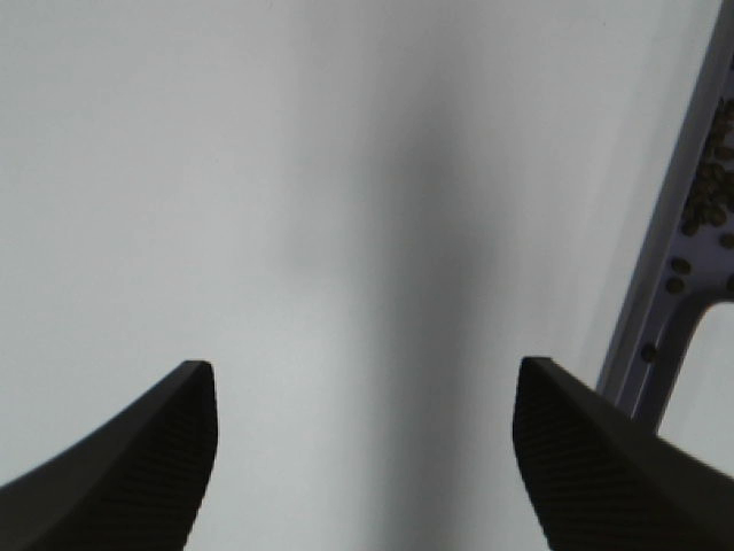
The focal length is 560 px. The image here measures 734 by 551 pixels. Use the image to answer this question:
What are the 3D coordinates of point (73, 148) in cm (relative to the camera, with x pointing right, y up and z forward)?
(-16.2, 5.6, 31.7)

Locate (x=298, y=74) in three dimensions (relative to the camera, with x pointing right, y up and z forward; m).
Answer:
(-0.037, 0.098, 0.317)

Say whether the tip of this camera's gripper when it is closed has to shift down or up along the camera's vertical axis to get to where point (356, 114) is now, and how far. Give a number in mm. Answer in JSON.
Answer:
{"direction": "up", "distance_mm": 109}

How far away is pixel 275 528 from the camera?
35.0 cm

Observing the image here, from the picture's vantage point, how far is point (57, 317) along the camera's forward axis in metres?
0.329

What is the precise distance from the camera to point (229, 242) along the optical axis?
1.074 feet

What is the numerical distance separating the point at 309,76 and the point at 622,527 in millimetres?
282

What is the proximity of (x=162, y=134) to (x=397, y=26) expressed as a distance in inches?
5.67

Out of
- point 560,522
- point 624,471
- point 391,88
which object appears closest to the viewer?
point 624,471

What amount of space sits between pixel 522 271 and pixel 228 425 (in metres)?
0.198

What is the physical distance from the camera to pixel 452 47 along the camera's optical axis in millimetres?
319

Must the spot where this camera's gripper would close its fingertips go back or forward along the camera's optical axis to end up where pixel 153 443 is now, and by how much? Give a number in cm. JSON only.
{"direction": "back", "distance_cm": 3.3}

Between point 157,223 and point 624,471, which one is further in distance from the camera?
point 157,223

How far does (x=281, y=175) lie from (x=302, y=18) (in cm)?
8.6

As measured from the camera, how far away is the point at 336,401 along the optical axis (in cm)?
34.3

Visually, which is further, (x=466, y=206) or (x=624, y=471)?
(x=466, y=206)

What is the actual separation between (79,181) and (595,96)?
29.6 cm

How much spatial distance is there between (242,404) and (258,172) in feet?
0.453

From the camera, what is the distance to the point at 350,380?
0.342 m

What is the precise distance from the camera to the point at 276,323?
1.099ft

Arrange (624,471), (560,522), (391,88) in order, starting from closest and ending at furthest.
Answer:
(624,471), (560,522), (391,88)

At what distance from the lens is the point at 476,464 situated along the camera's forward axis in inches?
13.80

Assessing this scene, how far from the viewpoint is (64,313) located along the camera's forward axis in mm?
329

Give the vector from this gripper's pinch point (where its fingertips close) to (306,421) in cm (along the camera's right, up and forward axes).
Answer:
(-3.5, -7.2, 22.3)

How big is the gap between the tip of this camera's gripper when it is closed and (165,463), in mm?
43

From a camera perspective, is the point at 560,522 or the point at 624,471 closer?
the point at 624,471

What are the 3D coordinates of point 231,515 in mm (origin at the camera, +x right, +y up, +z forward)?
(-82, -162, 348)
